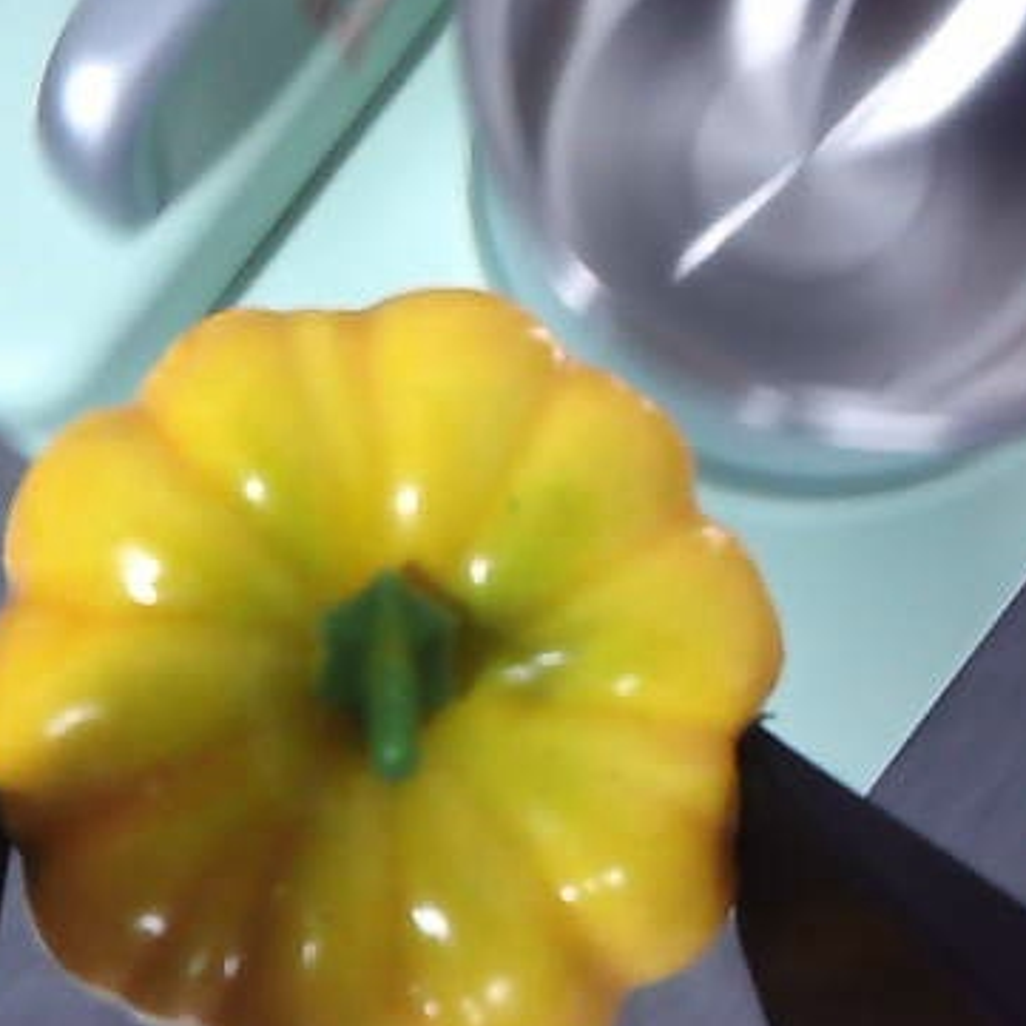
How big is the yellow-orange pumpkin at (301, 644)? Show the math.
True size ≈ 6.8 cm
Edge pixels: (26, 475), (726, 906)
Apparent size = √((726 − 26)² + (906 − 475)²) = 822 px
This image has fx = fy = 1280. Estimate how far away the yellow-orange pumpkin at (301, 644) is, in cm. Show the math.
Distance = focal length × true size / apparent size = 1280 × 6.8 / 822 = 10.6 cm
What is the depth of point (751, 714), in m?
0.110
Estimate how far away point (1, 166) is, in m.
0.287
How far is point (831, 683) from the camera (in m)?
0.284
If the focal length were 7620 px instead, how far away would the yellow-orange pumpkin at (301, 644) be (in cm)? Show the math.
Distance = focal length × true size / apparent size = 7620 × 6.8 / 822 = 63.0 cm
